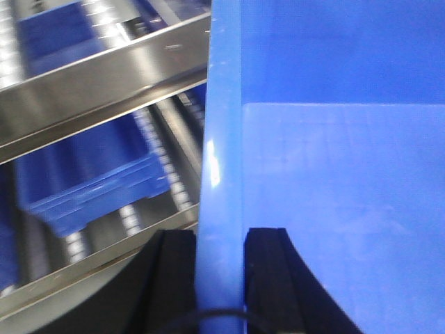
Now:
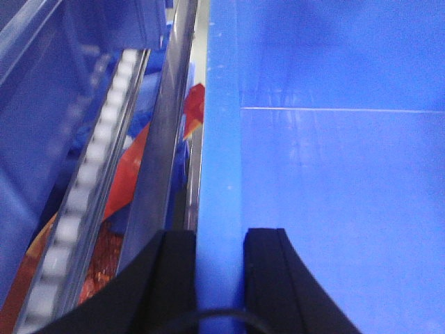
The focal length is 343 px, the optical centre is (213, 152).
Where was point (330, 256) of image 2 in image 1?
[328, 199]
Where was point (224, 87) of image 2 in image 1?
moved
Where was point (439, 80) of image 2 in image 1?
out of view
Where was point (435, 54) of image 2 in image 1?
out of view
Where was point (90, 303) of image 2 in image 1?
on the gripper
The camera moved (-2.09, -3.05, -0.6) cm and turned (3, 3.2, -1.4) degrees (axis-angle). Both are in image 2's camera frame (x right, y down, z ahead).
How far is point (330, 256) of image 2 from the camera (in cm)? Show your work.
Match in image 1: (328, 199)
Lens distortion: small
With the camera's turn undone = (328, 199) rotated by (-3, -3.2, 1.4) degrees = (307, 219)
Parallax in y = 219 − 256 = -37 px
Pixels from centre = 219 − 152 = 67 px
Depth = (focal length × move down − pixels from centre × move ahead) ÷ parallax = (343 × (-3.05) − 67 × (-0.6)) ÷ (-37) = (-1046.15 − (-40.2)) ÷ (-37) = -1005.95 ÷ (-37) = 27.2 cm
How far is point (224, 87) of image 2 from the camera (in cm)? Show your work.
Match in image 1: it moved, so can't triangulate
Depth by eye ≈ 15.3 cm
